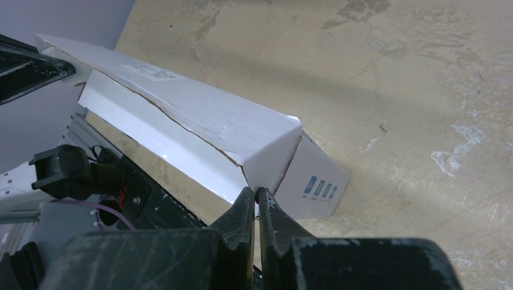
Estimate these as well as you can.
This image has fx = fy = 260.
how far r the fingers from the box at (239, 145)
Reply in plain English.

Right now, the box at (239, 145) is 30 millimetres from the gripper tips.

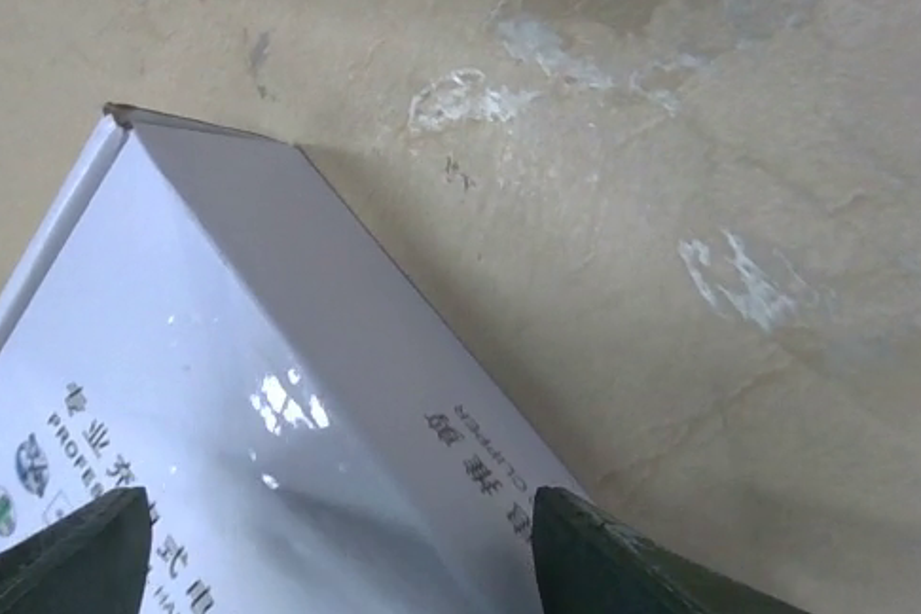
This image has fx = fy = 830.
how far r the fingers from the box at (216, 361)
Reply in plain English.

Right now, the box at (216, 361) is 41 millimetres from the gripper tips.

